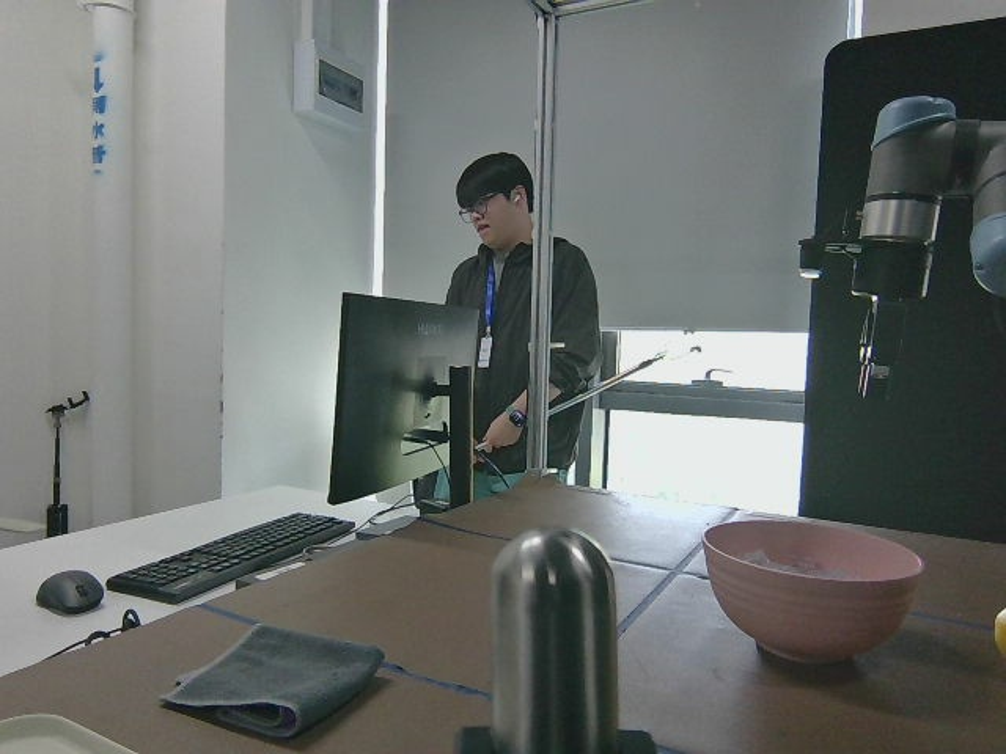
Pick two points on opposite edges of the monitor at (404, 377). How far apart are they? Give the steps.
Physical size ≈ 31.1 cm
Endpoints: (400, 482), (408, 300)
Apparent size = √((408 - 400)² + (482 - 300)²) = 182 px
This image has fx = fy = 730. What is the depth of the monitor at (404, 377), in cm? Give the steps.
Depth = focal length × physical size / apparent size = 730 × 31.1 / 182 = 124.7 cm
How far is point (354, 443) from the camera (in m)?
1.114
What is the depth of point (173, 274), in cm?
234.4
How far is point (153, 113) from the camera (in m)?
2.354
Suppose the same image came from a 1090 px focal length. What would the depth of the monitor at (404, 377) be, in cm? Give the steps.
Depth = focal length × physical size / apparent size = 1090 × 31.1 / 182 = 186.3 cm
